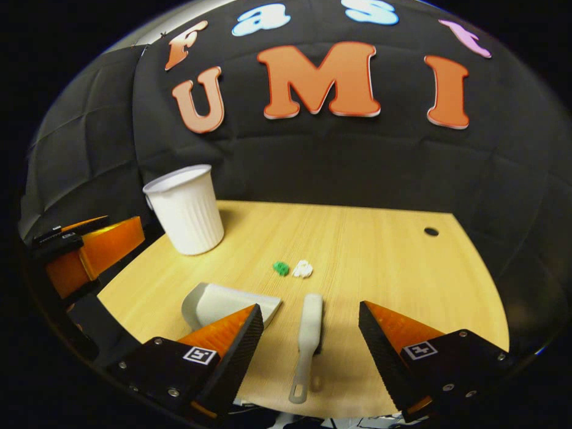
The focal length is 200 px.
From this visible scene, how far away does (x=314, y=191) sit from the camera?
2.248ft

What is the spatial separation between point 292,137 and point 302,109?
10.9cm

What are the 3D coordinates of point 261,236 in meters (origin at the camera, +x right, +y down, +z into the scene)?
(-0.077, 0.079, 0.606)

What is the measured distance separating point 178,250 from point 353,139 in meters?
0.65

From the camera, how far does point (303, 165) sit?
625mm

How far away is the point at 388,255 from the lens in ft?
1.49

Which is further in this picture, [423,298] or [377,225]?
[377,225]

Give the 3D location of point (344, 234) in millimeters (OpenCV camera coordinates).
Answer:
(176, 68, 571)

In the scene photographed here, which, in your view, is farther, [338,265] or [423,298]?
[338,265]

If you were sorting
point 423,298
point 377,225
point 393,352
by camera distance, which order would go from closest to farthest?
1. point 393,352
2. point 423,298
3. point 377,225

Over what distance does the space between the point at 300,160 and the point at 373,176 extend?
250 millimetres

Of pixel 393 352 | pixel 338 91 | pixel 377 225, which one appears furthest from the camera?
pixel 377 225

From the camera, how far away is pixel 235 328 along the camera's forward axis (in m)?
0.11

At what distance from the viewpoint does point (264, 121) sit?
54.1cm

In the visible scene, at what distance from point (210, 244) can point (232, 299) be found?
0.22m

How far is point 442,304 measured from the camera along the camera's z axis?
0.27 m

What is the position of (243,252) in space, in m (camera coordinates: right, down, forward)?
(-0.122, 0.123, 0.541)

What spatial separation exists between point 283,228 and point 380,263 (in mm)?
332

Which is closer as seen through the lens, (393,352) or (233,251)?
(393,352)

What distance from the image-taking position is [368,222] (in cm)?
62.0

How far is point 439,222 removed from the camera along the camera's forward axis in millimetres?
555

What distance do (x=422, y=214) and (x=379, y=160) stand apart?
0.31 m

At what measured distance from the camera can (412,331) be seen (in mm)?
78
